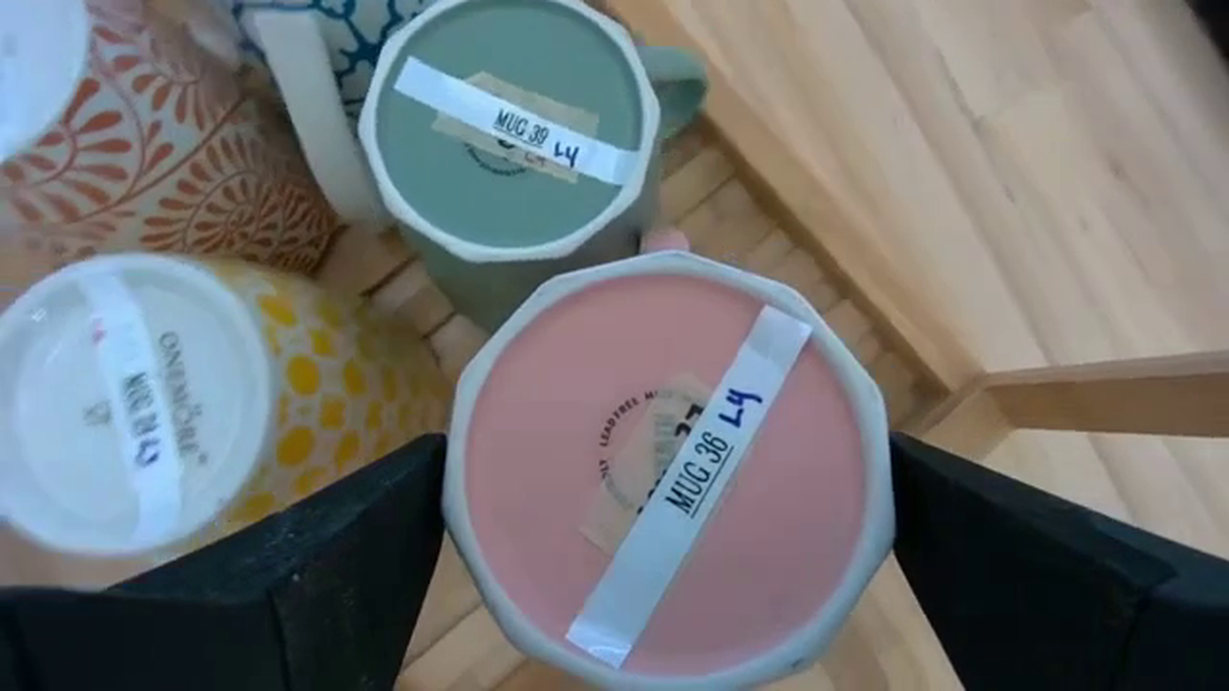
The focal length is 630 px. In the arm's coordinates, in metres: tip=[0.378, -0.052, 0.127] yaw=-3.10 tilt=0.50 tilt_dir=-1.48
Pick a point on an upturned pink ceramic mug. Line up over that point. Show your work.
Upturned pink ceramic mug: pixel (671, 471)
Spot straight below the gripper: (671, 456)
Error right in the image: about 0.000 m
Error up in the image: about -0.002 m
Image right, in the arm's axes = (cos(yaw), sin(yaw)) = (cos(-3.10), sin(-3.10)) = (-0.999, -0.042)
Image up, in the arm's axes = (-sin(yaw), cos(yaw)) = (0.042, -0.999)
Move = error right * image right + error up * image up = 0.000 * (-0.999, -0.042) + (-0.002) * (0.042, -0.999) = (0.000, 0.002) m
Target = tip + move = (0.378, -0.052) + (0.000, 0.002) = (0.378, -0.050) m
Distance to move = sqrt(0.000^2 + 0.002^2) = 0.002 m
Lined up before moving (within 0.02 m)? 0.002 < 0.02, so yes
